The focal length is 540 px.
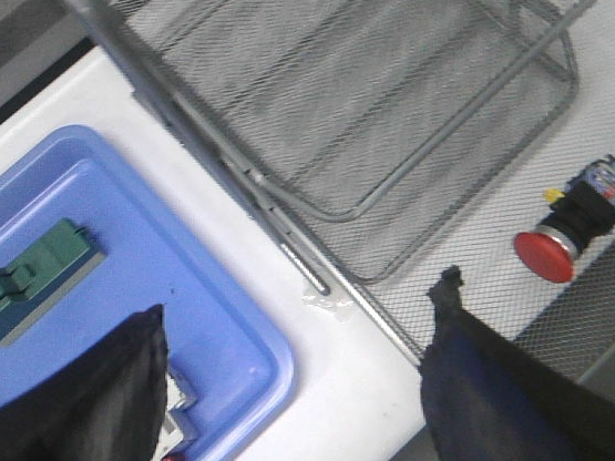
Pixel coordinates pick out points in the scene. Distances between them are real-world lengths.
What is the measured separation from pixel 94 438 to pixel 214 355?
14.86 inches

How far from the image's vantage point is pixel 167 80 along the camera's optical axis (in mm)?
305

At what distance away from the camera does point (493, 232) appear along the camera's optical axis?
444mm

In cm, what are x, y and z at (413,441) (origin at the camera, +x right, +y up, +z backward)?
(7.7, -15.3, -40.3)

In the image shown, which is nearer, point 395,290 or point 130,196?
point 395,290

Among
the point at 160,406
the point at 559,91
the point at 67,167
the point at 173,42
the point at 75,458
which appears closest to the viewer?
the point at 75,458

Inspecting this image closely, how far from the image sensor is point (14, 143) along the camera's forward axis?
1.766 ft

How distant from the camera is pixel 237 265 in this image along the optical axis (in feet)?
1.546

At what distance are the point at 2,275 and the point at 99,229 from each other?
3.38 inches

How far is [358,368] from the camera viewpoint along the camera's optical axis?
434 mm

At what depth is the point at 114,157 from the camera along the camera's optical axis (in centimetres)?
48.6

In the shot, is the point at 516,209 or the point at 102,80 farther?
the point at 102,80

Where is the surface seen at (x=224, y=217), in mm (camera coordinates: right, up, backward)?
(-75, 11, -487)

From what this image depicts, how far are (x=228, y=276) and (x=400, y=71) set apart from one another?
21.5 cm

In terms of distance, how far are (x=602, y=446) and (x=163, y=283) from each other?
0.436m

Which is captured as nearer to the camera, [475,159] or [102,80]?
[475,159]

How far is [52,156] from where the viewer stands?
19.76 inches

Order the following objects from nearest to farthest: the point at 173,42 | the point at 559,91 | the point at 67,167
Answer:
the point at 173,42 → the point at 559,91 → the point at 67,167

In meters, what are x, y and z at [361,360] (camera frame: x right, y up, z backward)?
(0.043, -0.103, -0.436)

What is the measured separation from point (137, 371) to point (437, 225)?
38.5 cm

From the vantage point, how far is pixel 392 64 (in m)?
0.434

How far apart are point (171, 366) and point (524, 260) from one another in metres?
0.282

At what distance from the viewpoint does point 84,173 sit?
516 millimetres
